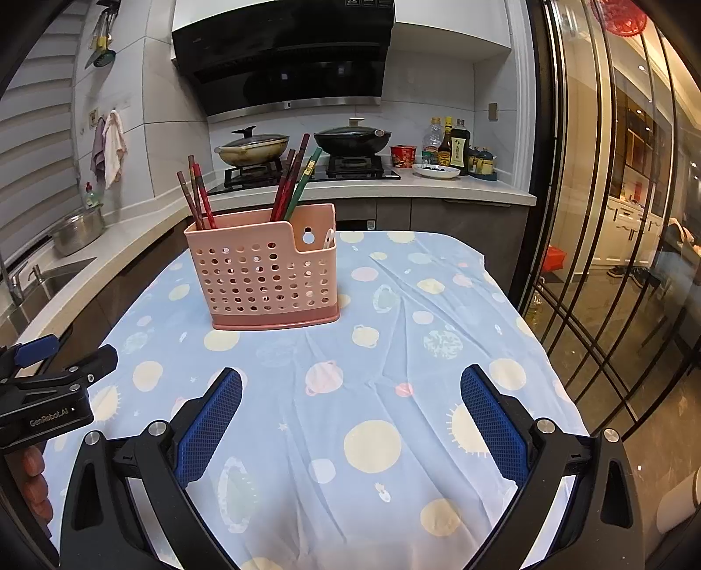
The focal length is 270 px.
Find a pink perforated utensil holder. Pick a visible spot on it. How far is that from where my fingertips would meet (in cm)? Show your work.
Where the fingertips would meet: at (354, 369), depth ~ 12.9 cm
Pink perforated utensil holder: at (263, 274), depth ~ 31.1 cm
Ahead = object depth - fingertip depth = 31.1 - 12.9 = 18.2 cm
Right of the fingertips ~ -10.6 cm
Down from the fingertips ~ -6.1 cm
Distance = sqrt(ahead**2 + right**2 + down**2) = sqrt(18.2**2 + (-10.6)**2 + (-6.1)**2) = 21.9 cm
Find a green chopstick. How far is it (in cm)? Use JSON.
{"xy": [317, 153], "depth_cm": 30.2}
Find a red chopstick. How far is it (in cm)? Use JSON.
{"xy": [196, 167], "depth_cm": 29.5}
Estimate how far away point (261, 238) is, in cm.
28.6
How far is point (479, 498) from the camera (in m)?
0.163
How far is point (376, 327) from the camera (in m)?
0.354
